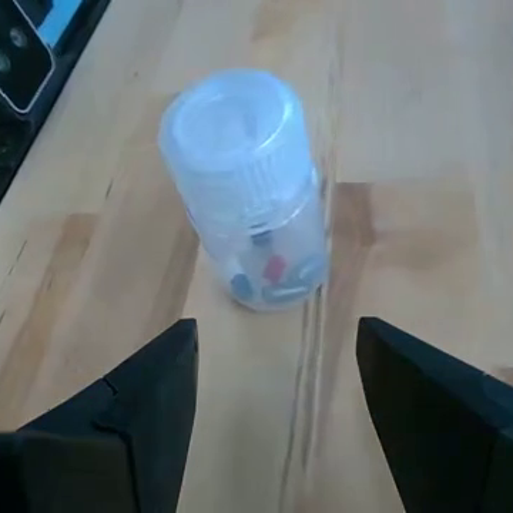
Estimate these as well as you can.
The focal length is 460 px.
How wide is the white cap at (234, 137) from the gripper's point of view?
About 31 mm.
